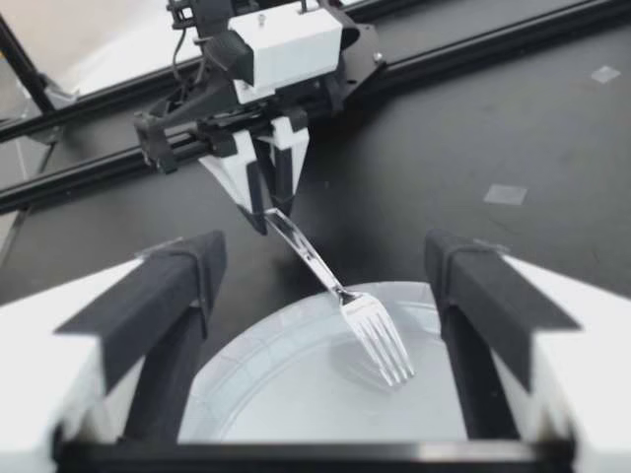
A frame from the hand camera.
- I want to know how far the point at (150, 202) is from the camera.
a) 61 millimetres b) 612 millimetres c) 132 millimetres d) 284 millimetres
- b
- Find the distance between the point at (416, 284) and the camera.
a) 714 millimetres b) 2203 millimetres c) 406 millimetres d) 1254 millimetres
- c
- Of the point at (393, 204) and the point at (87, 322), which lies nearer to the camera?
a) the point at (87, 322) b) the point at (393, 204)
- a
- Work out how far the point at (197, 57) is from the camera's viewpoint.
a) 2635 millimetres b) 792 millimetres c) 1445 millimetres d) 4806 millimetres
- b
- Depth check: which is nearer the camera, the point at (511, 279) or the point at (245, 144)?
a) the point at (511, 279) b) the point at (245, 144)
- a
